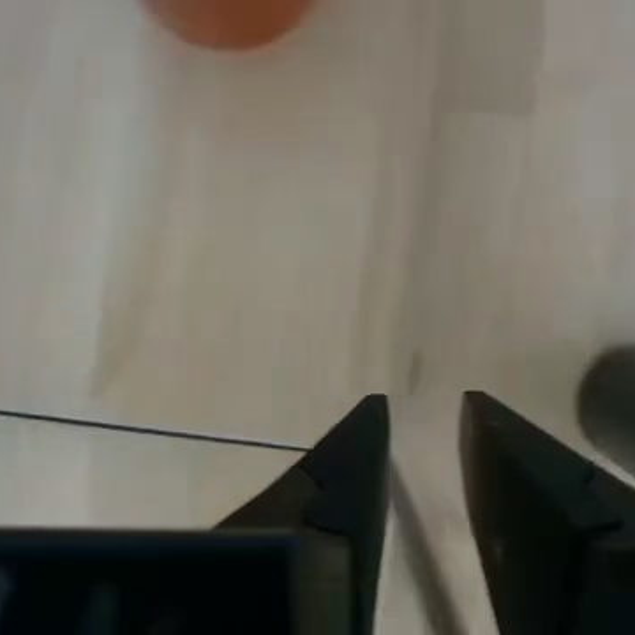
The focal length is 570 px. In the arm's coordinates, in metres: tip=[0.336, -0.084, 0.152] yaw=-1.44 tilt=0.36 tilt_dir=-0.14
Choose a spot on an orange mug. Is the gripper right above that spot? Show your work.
Orange mug: pixel (237, 25)
Where the gripper would land: (351, 364)
Gap right in the picture: about -0.050 m
Gap up in the picture: about 0.144 m
Picture right, in the arm's axes = (cos(yaw), sin(yaw)) = (cos(-1.44), sin(-1.44)) = (0.130, -0.991)
Picture up, in the arm's axes = (-sin(yaw), cos(yaw)) = (0.991, 0.130)
Move = gap right * picture right + gap up * picture up = -0.050 * (0.130, -0.991) + 0.144 * (0.991, 0.130) = (0.136, 0.068) m
Target = tip + move = (0.336, -0.084) + (0.136, 0.068) = (0.472, -0.016) m
Length of the move = sqrt(0.136^2 + 0.068^2) = 0.152 m
Lined up (within 0.02 m)? 0.152 >= 0.02, so no
